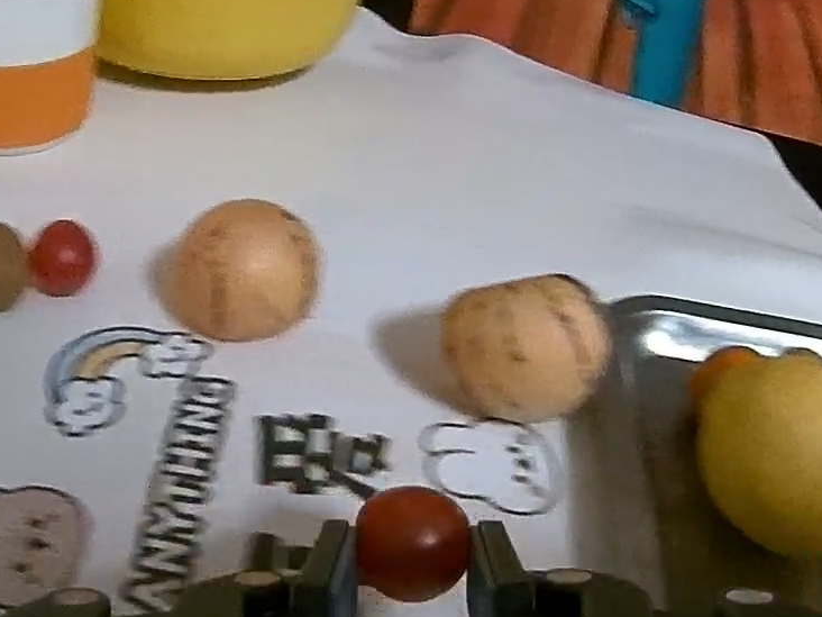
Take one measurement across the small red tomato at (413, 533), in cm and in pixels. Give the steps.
Actual size ≈ 2.2 cm
Edge pixels: (413, 487), (413, 602)
Apparent size = 602 − 487 = 115 px
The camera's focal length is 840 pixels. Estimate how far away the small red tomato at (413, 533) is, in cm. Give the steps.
Depth = focal length × actual size / apparent size = 840 × 2.2 / 115 = 16.1 cm
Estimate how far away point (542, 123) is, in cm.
47.9
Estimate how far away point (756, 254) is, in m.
0.384
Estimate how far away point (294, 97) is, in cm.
43.9
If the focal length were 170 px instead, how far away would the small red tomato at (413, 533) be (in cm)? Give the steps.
Depth = focal length × actual size / apparent size = 170 × 2.2 / 115 = 3.3 cm
